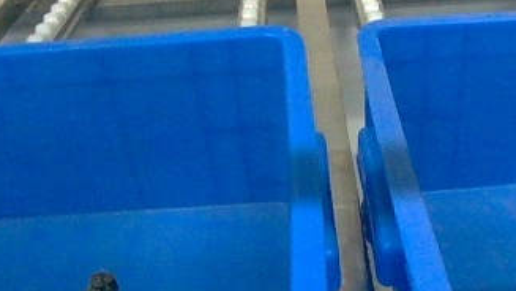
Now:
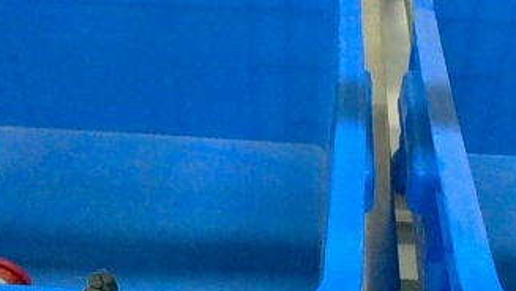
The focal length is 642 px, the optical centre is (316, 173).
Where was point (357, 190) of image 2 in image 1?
[318, 282]
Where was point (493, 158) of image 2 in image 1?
[465, 192]
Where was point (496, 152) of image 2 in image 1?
[467, 185]
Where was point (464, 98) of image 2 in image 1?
[427, 136]
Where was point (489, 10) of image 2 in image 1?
[440, 47]
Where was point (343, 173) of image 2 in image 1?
[302, 263]
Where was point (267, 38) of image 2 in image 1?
[216, 102]
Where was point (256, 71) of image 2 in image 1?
[209, 136]
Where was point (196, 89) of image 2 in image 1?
[149, 161]
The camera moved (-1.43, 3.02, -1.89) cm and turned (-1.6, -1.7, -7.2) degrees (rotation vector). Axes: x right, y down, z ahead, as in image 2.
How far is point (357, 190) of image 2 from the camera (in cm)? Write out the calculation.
In image 1: (318, 282)
Lens distortion: small
Corrected for the turn = (318, 282) rotated by (1.6, 1.7, 7.2) degrees = (324, 264)
Parallax in y = 264 - 190 = 74 px
Pixels from centre = 264 - 173 = 91 px
Depth = (focal length · move down - pixels from centre · move ahead) / parallax = (642 · 3.02 - 91 · (-1.89)) / 74 = (1938.84 - (-171.99)) / 74 = 2110.83 / 74 = 28.5 cm
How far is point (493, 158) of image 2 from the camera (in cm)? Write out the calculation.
In image 1: (465, 192)
Lens distortion: small
Corrected for the turn = (465, 192) rotated by (1.6, 1.7, 7.2) degrees = (483, 194)
Parallax in y = 194 - 158 = 36 px
Pixels from centre = 194 - 173 = 21 px
Depth = (focal length · move down - pixels from centre · move ahead) / parallax = (642 · 3.02 - 21 · (-1.89)) / 36 = (1938.84 - (-39.69)) / 36 = 1978.53 / 36 = 55.0 cm
